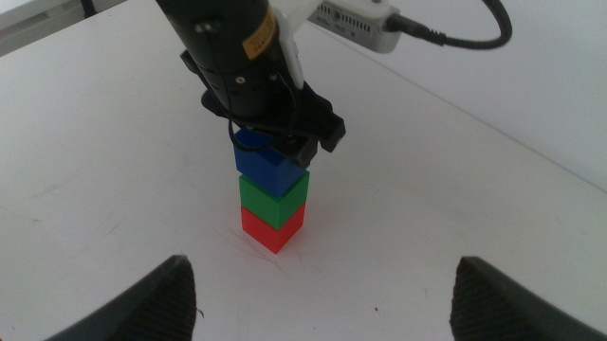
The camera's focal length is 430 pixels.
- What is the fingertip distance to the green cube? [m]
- Roughly 0.287 meters.
